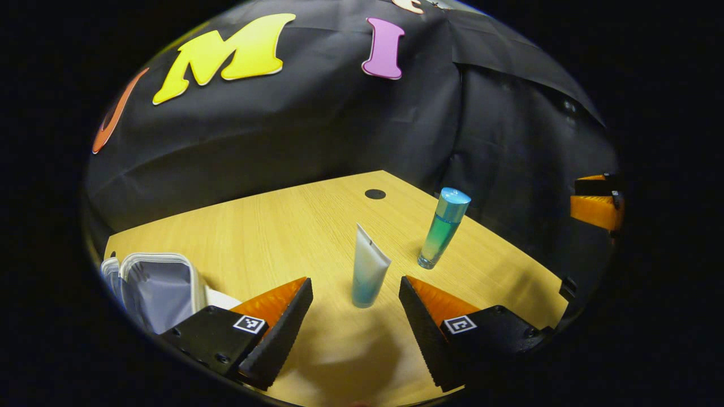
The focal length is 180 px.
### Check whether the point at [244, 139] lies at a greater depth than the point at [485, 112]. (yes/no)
no

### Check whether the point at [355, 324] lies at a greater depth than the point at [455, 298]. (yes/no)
yes

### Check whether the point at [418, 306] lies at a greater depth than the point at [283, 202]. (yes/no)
no

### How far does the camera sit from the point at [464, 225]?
It's 344 mm away.

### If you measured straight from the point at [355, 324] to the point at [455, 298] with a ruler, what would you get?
Best guess: 125 mm.

